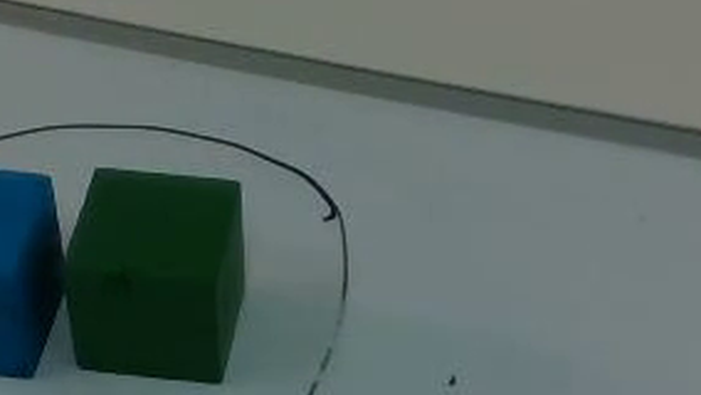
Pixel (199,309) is 4 cm above the table.
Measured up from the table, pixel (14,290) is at 4 cm.
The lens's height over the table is 37 cm.
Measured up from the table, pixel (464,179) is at 0 cm.
